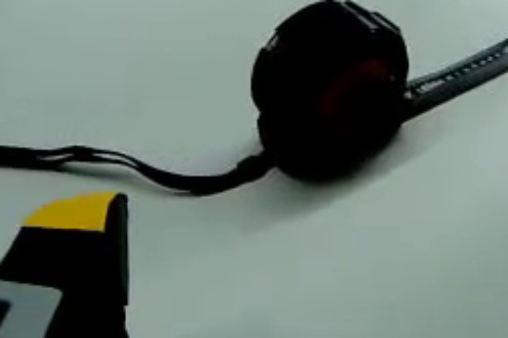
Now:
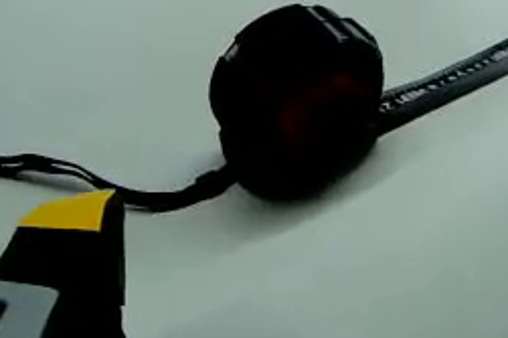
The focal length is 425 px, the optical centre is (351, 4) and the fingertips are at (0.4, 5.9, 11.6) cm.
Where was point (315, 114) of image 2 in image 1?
[349, 98]
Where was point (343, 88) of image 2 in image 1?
[374, 74]
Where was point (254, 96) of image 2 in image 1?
[292, 84]
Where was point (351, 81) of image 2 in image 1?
[382, 68]
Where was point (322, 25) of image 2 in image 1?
[355, 17]
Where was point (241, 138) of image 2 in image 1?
[278, 125]
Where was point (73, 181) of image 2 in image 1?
[119, 169]
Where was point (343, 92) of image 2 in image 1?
[374, 78]
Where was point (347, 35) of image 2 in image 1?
[377, 25]
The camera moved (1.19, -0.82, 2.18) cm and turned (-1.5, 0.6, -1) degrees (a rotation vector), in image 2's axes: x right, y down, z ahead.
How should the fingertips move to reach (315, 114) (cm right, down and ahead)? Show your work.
Match in image 1: (349, 98)
Lens distortion: small
With the camera's turn undone = (349, 98) rotated by (1.5, -0.6, 1) degrees = (343, 86)
Shift in x = 343 - 315 = 28 px
Pixels from centre = 343 - 351 = -8 px
Depth = (focal length * move right - pixels from centre * move ahead) / shift = (425 * 1.19 - (-8) * 2.18) / 28 = (505.75 - (-17.44)) / 28 = 523.19 / 28 = 18.7 cm
Right of the camera ≈ -1.6 cm
Down from the camera ≈ 5.0 cm
Offset = (right, down, depth) - fingertips = (-1.6, 5.0, 18.7) - (0.4, 5.9, 11.6) = (-2.0, -0.9, 7.1) cm
If I closed now, would that point be between the fingertips? no
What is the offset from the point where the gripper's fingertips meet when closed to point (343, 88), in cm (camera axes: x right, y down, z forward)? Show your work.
Match in image 1: (374, 74)
Lens distortion: small
With the camera's turn undone = (374, 74) rotated by (1.5, -0.6, 1) degrees = (368, 63)
Shift in x = 368 - 343 = 25 px
Pixels from centre = 368 - 351 = 17 px
Depth = (focal length * move right - pixels from centre * move ahead) / shift = (425 * 1.19 - 17 * 2.18) / 25 = (505.75 - 37.06) / 25 = 468.69 / 25 = 18.7 cm
Right of the camera = (x - centre x) * depth / focal length = (343 - 351) * 18.7 / 425 = -0.4 cm
Down from the camera = (y - centre y) * depth / focal length = (88 - 4) * 18.7 / 425 = 3.7 cm
Offset = (right, down, depth) - fingertips = (-0.4, 3.7, 18.7) - (0.4, 5.9, 11.6) = (-0.8, -2.2, 7.1) cm
If I closed now, would that point be between the fingertips? no
